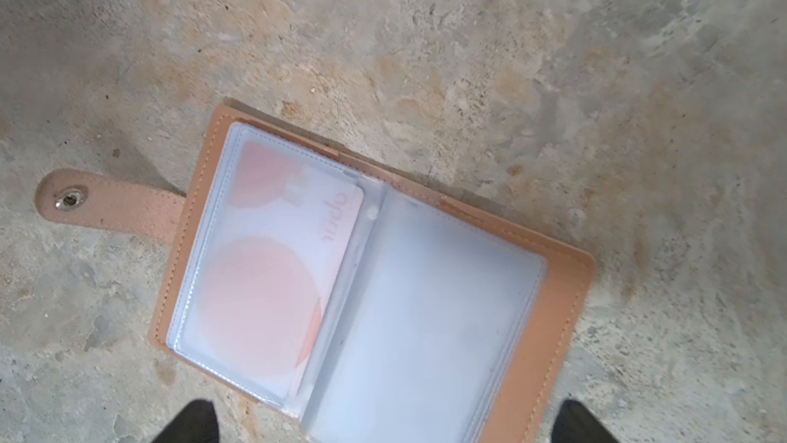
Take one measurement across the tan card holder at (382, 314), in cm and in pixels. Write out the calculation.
Actual size ≈ 20.9 cm
Opposite edges: (41, 183), (547, 399)
Size in pixels = sqrt((547 - 41)^2 + (399 - 183)^2) = 550 px
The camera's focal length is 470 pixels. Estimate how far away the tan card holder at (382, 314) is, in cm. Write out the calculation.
Depth = focal length * actual size / size in pixels = 470 * 20.9 / 550 = 17.9 cm
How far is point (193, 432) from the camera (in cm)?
8.4
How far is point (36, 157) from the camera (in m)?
0.230
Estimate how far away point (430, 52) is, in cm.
18.5
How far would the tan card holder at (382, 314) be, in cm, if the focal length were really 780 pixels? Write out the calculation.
Depth = focal length * actual size / size in pixels = 780 * 20.9 / 550 = 29.6 cm
